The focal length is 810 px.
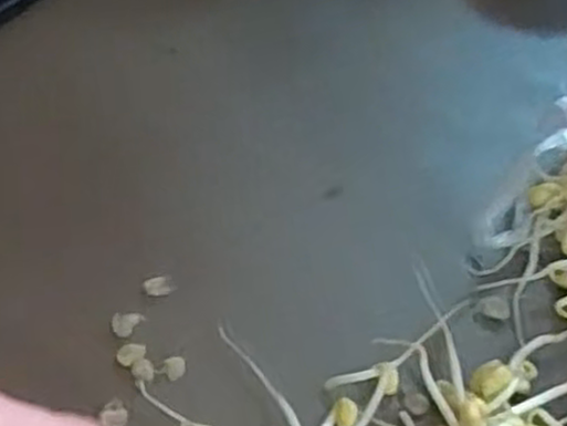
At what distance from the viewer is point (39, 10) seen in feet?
1.549

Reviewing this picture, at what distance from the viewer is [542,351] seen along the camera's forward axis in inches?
12.89

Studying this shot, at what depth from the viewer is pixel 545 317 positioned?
34.5 cm

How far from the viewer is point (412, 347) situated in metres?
0.308

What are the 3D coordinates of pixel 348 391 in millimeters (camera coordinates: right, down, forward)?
(22, 63, 307)

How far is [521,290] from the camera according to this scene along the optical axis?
34.3cm

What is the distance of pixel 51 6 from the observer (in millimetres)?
483

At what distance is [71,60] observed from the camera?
1.508ft

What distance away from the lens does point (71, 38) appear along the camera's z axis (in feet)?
1.518

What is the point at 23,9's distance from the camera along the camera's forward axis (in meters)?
0.469
